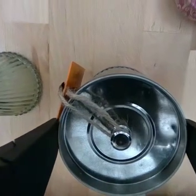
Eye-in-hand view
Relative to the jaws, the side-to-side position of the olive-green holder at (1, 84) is 10.1 cm left.
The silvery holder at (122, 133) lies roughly 1.2 cm from the fingertips.
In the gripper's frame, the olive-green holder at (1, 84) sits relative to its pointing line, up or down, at 1.3 cm up.
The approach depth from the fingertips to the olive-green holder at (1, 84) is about 5.0 cm.
